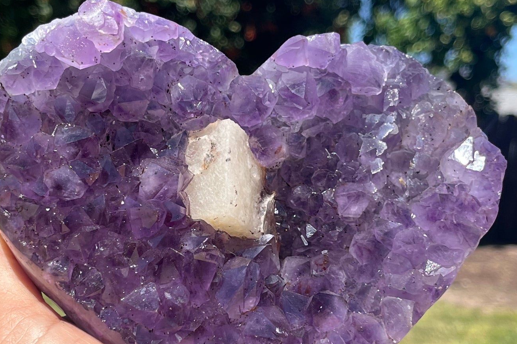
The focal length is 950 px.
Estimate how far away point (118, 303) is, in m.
0.294
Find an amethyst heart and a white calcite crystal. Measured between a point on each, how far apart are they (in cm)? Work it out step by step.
Amethyst heart: at (208, 284), depth ≈ 29.1 cm
White calcite crystal: at (226, 181), depth ≈ 28.5 cm
Gap across the image ≈ 3.2 cm
Depth gap = 29.1 − 28.5 = 0.6 cm
Straight-line distance = √(gap across the image² + depth gap²) = √(3.2² + 0.6²) = 3.3 cm
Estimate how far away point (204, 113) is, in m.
0.297
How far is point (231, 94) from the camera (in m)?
0.298
